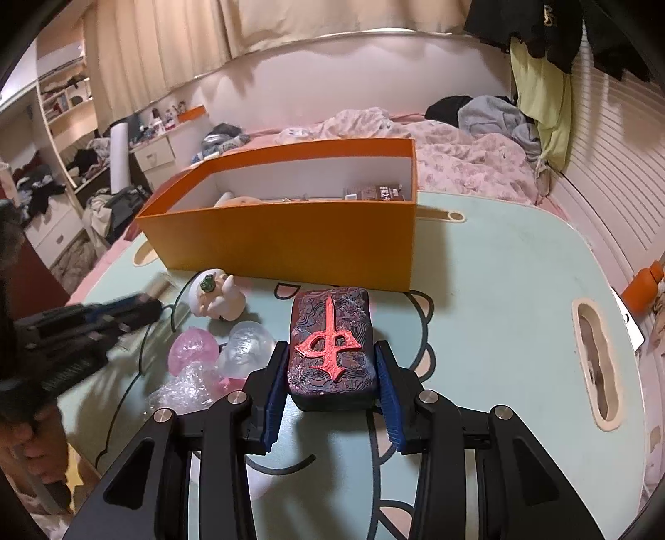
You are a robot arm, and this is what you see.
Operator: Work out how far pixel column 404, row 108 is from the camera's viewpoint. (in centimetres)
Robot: Around 111.8 cm.
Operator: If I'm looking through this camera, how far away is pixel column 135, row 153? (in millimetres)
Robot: Around 1176 mm.
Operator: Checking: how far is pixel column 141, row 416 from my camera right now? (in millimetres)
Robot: Around 120 mm.
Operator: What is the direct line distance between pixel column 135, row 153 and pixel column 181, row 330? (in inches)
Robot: Around 71.3 in.
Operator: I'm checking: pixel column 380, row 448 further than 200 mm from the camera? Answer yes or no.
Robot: No.
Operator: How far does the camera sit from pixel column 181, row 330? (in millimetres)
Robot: Around 169 mm.
